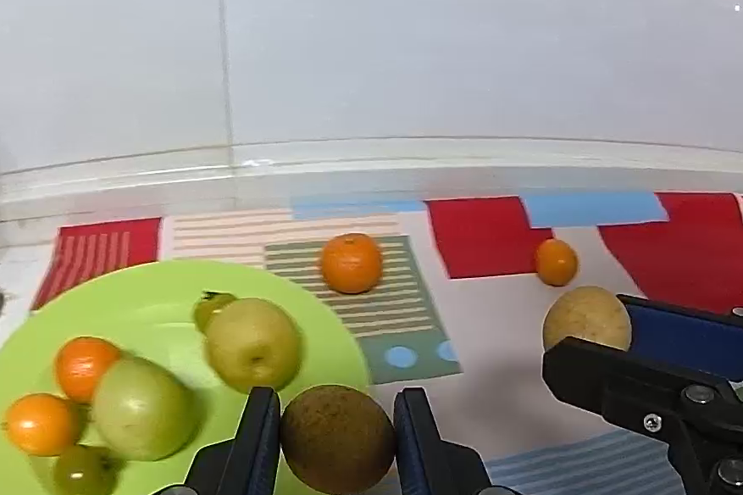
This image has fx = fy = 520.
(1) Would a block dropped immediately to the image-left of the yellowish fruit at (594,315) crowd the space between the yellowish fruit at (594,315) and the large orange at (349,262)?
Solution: yes
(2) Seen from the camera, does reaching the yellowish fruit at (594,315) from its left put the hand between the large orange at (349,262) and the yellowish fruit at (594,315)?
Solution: yes
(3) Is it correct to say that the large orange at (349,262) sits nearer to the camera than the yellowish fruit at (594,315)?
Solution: no
